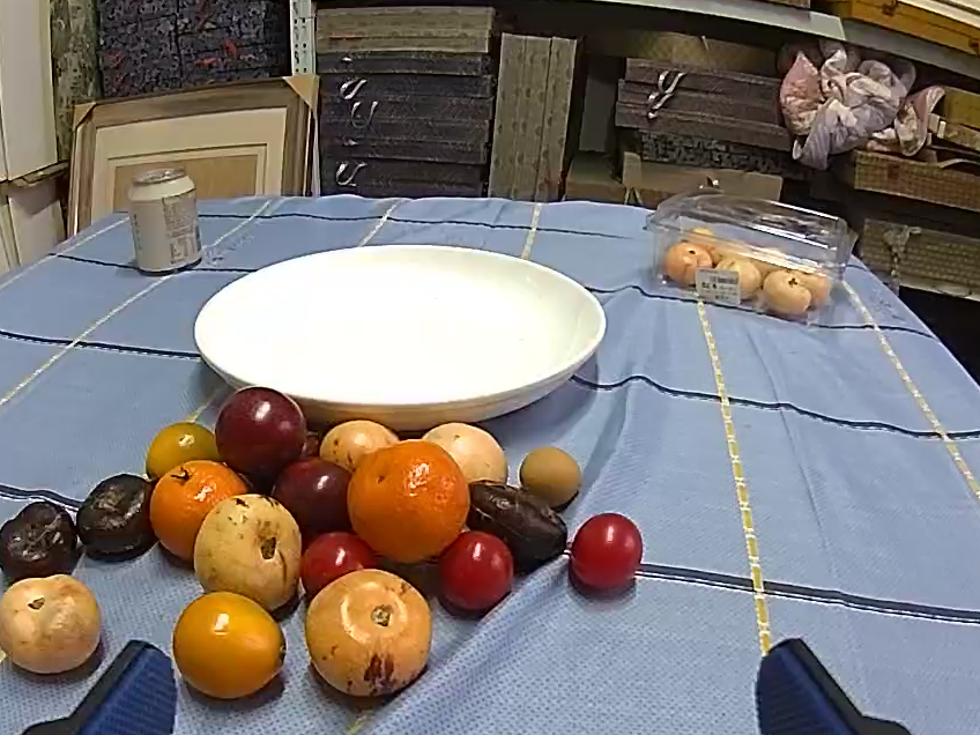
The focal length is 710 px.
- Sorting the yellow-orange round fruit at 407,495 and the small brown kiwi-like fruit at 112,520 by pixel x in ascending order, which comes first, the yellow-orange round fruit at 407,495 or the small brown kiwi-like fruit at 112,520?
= the small brown kiwi-like fruit
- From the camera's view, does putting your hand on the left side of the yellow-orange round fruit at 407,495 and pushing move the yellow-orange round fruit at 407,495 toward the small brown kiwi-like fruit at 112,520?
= no
